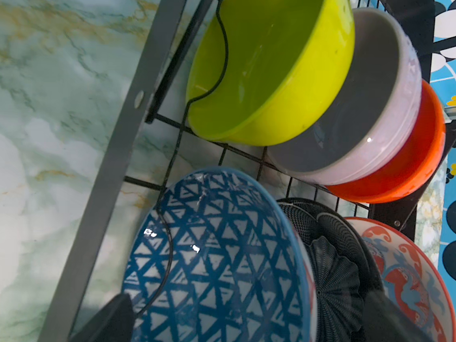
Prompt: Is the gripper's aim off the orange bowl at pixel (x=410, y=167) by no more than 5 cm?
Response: No.

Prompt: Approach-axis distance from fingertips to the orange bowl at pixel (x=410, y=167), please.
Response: About 114 mm along the axis.

